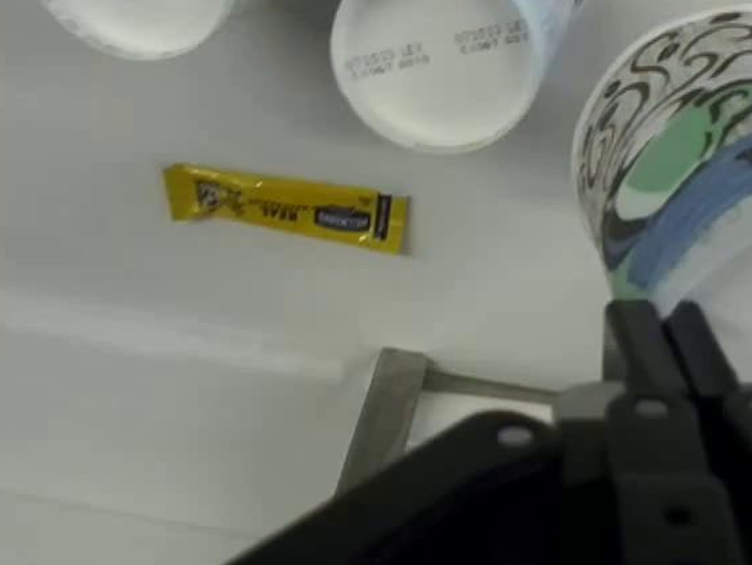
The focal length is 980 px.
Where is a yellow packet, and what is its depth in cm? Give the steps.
Pixel: (348, 214)
Endpoints: (166, 188), (404, 225)
Span in the image = sqrt((404 - 166)**2 + (225 - 188)**2) = 241 px
Physical span ~ 10.9 cm
Distance from the camera = focal length * physical span / span in the image = 980 * 10.9 / 241 = 44.3 cm
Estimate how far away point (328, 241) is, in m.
0.459
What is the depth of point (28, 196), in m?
0.463
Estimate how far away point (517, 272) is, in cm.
46.0
